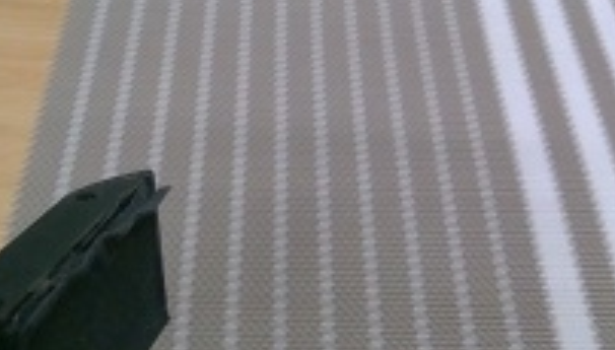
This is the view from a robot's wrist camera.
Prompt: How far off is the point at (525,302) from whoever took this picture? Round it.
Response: 18 centimetres

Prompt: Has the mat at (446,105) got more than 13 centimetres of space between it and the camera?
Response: Yes

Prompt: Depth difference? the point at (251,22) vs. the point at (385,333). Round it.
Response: 6 centimetres

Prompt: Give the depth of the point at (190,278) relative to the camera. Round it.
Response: 19 centimetres

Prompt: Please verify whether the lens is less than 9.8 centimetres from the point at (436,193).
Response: No

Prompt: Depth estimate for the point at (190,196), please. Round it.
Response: 20 centimetres

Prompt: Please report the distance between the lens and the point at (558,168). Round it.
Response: 21 centimetres

